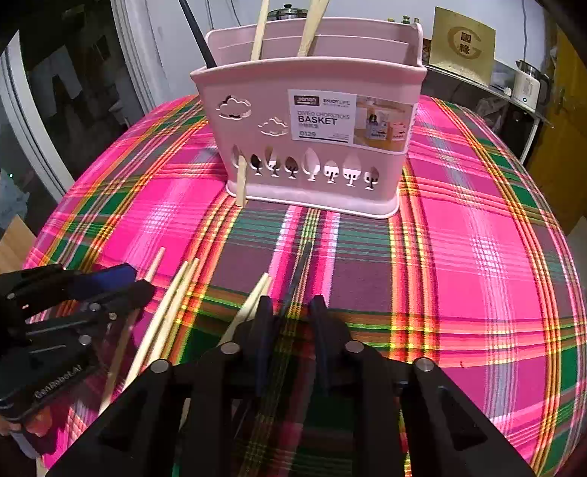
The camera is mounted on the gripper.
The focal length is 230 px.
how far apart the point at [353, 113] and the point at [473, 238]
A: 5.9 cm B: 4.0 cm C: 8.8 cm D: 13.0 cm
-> D
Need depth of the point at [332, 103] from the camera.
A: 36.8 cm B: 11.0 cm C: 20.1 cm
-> B
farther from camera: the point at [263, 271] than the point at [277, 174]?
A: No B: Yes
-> A
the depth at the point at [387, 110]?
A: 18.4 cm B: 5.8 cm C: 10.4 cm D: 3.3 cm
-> C
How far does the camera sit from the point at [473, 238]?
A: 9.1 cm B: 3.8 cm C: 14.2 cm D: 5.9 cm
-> C
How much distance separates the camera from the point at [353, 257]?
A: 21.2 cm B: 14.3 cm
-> B
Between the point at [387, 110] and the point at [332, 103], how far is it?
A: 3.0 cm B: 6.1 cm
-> A
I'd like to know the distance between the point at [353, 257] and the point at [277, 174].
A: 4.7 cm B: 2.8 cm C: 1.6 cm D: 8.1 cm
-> D
